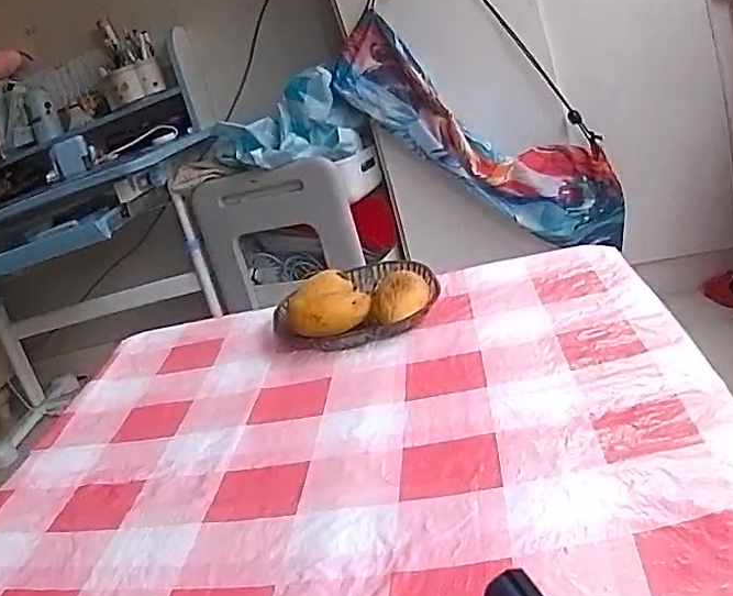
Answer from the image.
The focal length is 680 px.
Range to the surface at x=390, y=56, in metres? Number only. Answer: 1.29
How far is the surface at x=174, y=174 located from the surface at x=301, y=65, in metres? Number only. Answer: 0.42
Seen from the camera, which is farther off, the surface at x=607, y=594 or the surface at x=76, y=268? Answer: surface at x=76, y=268
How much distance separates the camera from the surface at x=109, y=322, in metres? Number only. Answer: 1.74
